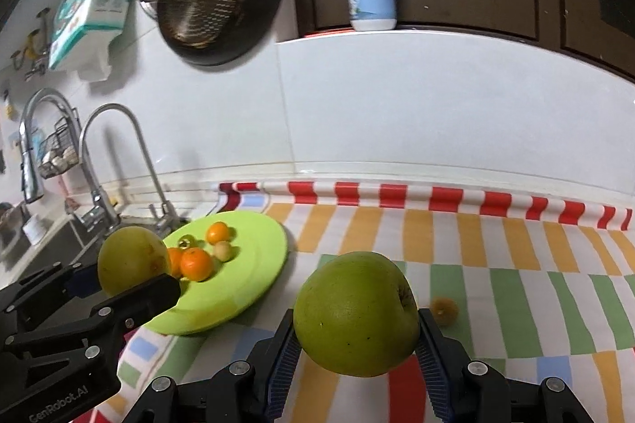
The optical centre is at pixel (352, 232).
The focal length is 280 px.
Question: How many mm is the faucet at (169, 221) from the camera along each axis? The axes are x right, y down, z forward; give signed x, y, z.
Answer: [-323, -32, 398]

